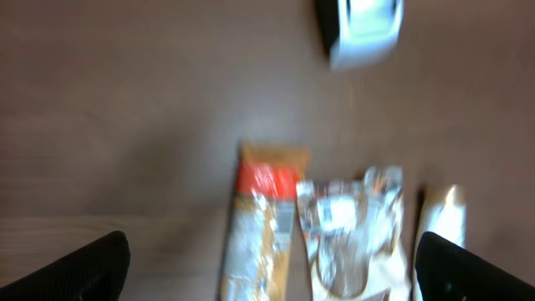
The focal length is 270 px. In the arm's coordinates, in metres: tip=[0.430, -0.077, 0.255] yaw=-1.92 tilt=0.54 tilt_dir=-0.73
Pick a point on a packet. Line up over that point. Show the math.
Packet: pixel (349, 210)
Spot straight below the gripper: (223, 184)
Offset right in the picture ≈ 0.164 m
Offset up in the picture ≈ -0.032 m
Picture right, in the arm's axes = (cos(yaw), sin(yaw)) = (cos(-1.92), sin(-1.92)) = (-0.342, -0.940)
Picture up, in the arm's axes = (-sin(yaw), cos(yaw)) = (0.940, -0.342)
Move = offset right × picture right + offset up × picture up = 0.164 × (-0.342, -0.940) + (-0.032) × (0.940, -0.342) = (-0.086, -0.143) m
Goal = tip + move = (0.430, -0.077) + (-0.086, -0.143) = (0.344, -0.220) m
Length of the move = √((-0.086)² + (-0.143)²) = 0.167 m
Lined up before the move (within 0.02 m)? 0.167 ≥ 0.02, so no
